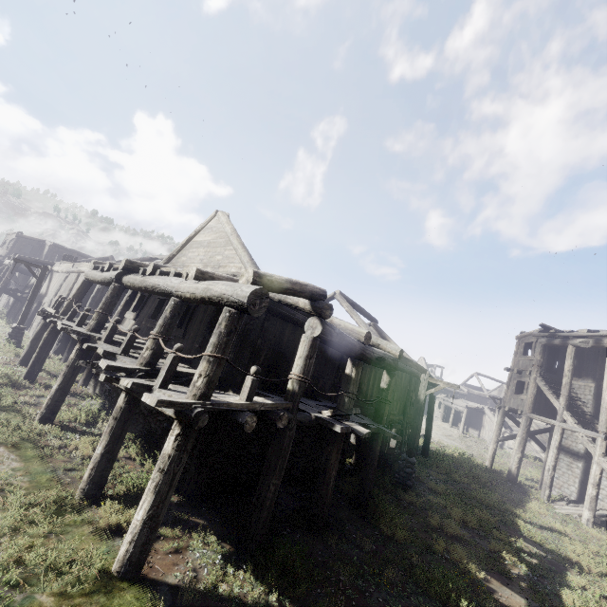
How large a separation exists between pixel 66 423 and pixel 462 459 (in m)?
21.8

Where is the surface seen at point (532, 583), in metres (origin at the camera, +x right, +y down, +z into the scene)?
(6.13, 7.50, 8.12)

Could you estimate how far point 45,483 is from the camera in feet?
20.5

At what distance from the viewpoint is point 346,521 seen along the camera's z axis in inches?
336

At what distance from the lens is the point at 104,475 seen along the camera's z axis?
6.45 meters

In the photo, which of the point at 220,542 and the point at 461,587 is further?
the point at 461,587

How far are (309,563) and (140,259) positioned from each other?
2604 cm

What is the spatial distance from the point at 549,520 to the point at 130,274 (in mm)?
20207

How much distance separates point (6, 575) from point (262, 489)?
12.7ft

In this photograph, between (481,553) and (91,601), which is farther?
(481,553)

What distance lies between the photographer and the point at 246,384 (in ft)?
20.2

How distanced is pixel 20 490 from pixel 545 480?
76.6ft

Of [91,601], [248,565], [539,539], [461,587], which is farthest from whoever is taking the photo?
[539,539]

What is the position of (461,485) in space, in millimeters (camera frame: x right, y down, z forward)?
(8024, 9229, 15422)

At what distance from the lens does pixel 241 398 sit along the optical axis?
607cm

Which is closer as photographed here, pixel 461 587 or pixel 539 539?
pixel 461 587

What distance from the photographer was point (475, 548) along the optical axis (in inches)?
360

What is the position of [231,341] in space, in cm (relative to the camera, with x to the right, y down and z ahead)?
(-136, 73, 577)

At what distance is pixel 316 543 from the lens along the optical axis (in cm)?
712

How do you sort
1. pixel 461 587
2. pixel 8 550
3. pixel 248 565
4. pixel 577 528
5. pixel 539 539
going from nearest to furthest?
pixel 8 550
pixel 248 565
pixel 461 587
pixel 539 539
pixel 577 528

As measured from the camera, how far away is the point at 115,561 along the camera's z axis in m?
4.67

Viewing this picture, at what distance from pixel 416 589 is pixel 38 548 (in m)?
7.14

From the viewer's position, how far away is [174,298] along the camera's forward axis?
7445mm
